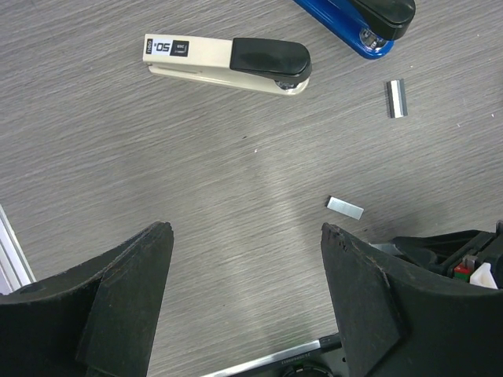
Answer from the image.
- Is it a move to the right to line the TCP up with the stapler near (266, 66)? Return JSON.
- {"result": true}
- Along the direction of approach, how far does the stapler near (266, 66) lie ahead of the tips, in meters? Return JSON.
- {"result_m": 0.150}
